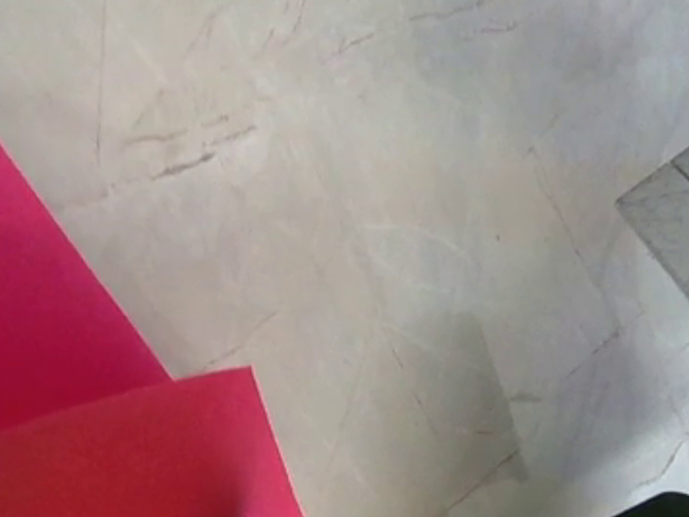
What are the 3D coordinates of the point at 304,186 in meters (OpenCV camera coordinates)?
(-0.006, -0.011, 0.113)

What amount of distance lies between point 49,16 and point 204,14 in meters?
0.022

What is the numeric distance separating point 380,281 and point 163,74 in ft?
0.167

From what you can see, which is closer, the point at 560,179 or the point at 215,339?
the point at 215,339

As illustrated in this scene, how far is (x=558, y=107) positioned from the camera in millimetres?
161

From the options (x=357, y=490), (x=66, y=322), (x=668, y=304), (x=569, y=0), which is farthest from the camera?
(x=668, y=304)

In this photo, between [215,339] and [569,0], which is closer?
[215,339]

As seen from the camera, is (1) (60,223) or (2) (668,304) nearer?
(1) (60,223)

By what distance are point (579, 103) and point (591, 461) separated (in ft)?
0.273

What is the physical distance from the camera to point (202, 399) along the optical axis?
8.4 cm

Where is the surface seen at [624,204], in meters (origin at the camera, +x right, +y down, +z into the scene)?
(0.039, -0.008, 0.114)

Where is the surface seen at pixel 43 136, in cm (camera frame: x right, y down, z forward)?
(-3.4, -1.4, 8.4)

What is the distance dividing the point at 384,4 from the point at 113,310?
0.214ft

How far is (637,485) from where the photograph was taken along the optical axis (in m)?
0.205

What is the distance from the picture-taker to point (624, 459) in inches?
7.80

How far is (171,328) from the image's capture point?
9.8 cm

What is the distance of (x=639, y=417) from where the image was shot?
0.202 meters

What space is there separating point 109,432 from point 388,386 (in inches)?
2.49

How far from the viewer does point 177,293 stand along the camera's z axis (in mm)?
99

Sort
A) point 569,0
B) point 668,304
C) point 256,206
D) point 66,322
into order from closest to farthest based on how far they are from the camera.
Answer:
1. point 66,322
2. point 256,206
3. point 569,0
4. point 668,304

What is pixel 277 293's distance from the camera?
0.111 metres

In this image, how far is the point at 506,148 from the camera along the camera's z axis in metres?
0.149
